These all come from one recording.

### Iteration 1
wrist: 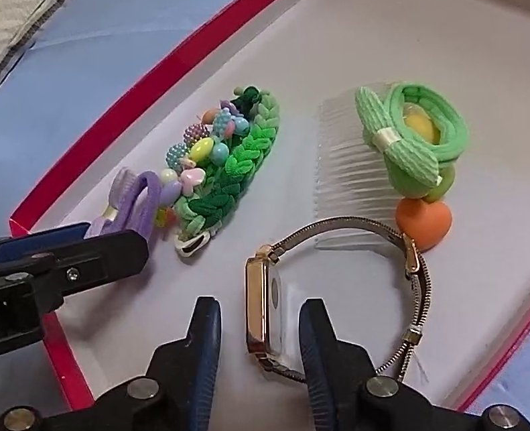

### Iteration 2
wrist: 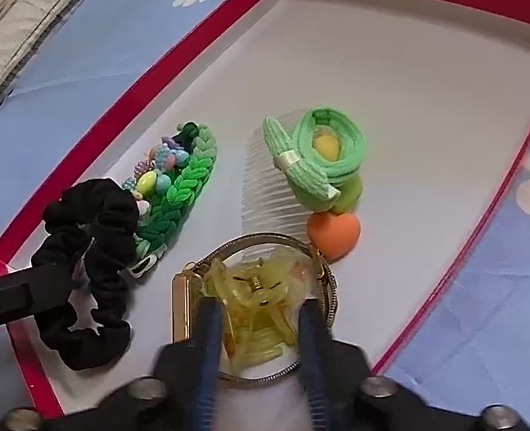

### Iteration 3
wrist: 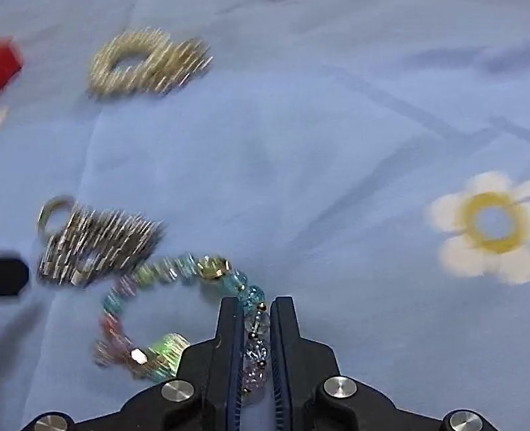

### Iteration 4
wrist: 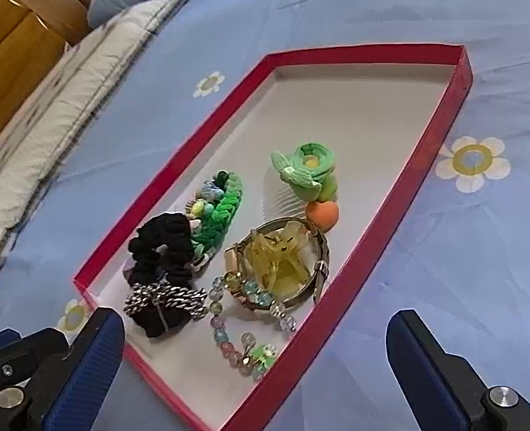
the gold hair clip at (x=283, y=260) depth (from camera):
23 centimeters
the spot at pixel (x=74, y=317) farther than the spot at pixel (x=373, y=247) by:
12 centimeters
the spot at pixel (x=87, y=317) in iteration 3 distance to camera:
15 centimeters
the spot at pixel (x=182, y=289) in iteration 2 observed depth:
15 centimeters
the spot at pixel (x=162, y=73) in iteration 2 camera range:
25 centimeters
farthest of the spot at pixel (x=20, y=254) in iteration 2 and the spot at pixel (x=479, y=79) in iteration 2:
the spot at pixel (x=20, y=254) in iteration 2
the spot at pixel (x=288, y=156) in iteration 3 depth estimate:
18 centimeters
